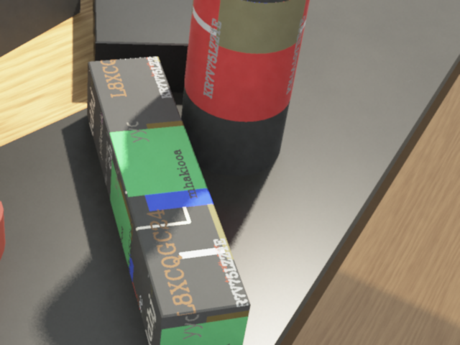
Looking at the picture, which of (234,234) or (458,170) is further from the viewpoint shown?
(458,170)

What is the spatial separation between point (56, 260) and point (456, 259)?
1339 mm

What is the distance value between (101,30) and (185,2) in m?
0.062

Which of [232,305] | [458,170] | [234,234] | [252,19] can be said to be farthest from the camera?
[458,170]

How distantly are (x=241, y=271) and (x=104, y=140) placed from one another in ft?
0.335

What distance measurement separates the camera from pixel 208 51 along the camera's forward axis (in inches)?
19.87

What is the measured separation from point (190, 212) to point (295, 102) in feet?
0.534

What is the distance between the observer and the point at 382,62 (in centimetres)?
65.3

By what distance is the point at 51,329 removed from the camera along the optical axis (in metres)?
0.460

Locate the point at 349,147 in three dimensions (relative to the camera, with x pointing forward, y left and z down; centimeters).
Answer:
(58.3, -7.1, -1.5)

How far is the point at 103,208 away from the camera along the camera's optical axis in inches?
20.57

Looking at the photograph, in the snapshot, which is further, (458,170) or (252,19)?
(458,170)

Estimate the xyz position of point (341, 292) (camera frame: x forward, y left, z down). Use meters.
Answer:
(1.647, -0.187, 0.201)

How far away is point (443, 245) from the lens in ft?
5.765

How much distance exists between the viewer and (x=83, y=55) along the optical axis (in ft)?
2.036

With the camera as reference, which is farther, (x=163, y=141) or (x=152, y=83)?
(x=152, y=83)

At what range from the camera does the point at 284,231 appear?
52.6 cm

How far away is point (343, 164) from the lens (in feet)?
1.875

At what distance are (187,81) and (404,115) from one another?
0.154 meters

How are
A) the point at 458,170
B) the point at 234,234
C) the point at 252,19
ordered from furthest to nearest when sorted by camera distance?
the point at 458,170 → the point at 234,234 → the point at 252,19

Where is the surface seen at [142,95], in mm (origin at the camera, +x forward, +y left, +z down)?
(535, 48, -42)

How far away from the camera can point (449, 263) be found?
172.6cm

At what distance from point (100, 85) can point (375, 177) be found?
0.166 m
